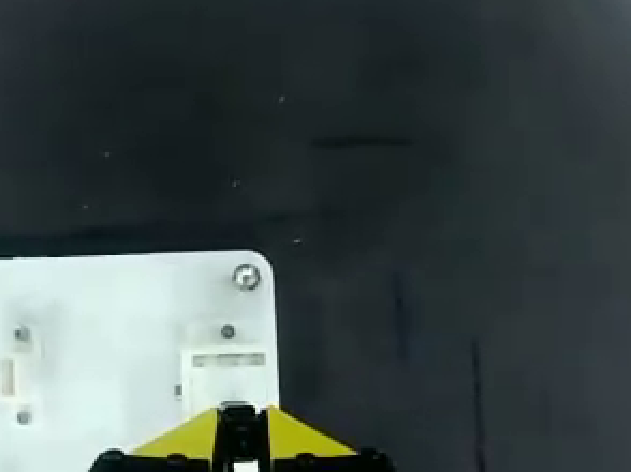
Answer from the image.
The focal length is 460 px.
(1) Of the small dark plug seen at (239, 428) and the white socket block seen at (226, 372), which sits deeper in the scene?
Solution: The white socket block.
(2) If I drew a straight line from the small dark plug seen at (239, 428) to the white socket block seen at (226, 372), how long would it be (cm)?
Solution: About 3.5 centimetres.
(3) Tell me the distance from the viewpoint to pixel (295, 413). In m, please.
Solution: About 0.156 metres.
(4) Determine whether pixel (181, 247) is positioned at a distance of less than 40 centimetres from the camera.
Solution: Yes.
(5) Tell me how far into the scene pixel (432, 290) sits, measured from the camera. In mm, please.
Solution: About 176 millimetres.
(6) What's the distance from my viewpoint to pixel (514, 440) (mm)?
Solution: About 166 millimetres.
